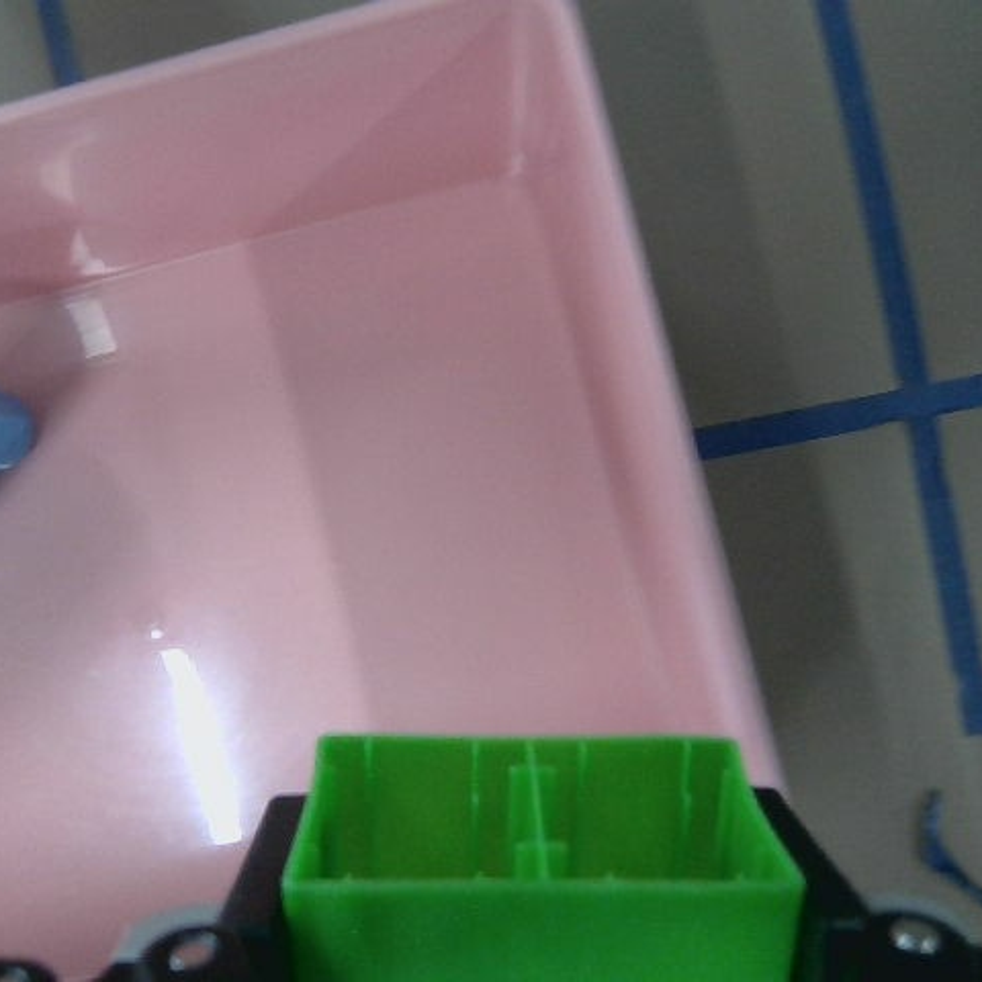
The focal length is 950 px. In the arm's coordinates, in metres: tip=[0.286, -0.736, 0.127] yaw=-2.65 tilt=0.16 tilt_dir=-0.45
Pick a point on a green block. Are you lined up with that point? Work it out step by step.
Green block: pixel (606, 858)
Spot straight below the gripper: (522, 840)
Error right in the image: about 0.013 m
Error up in the image: about 0.001 m
Image right, in the arm's axes = (cos(yaw), sin(yaw)) = (cos(-2.65), sin(-2.65)) = (-0.882, -0.472)
Image up, in the arm's axes = (-sin(yaw), cos(yaw)) = (0.472, -0.882)
Move = error right * image right + error up * image up = 0.013 * (-0.882, -0.472) + 0.001 * (0.472, -0.882) = (-0.011, -0.007) m
Goal = tip + move = (0.286, -0.736) + (-0.011, -0.007) = (0.275, -0.743) m
Distance to move = sqrt((-0.011)^2 + (-0.007)^2) = 0.013 m
Lined up (within 0.02 m)? 0.013 < 0.02, so yes
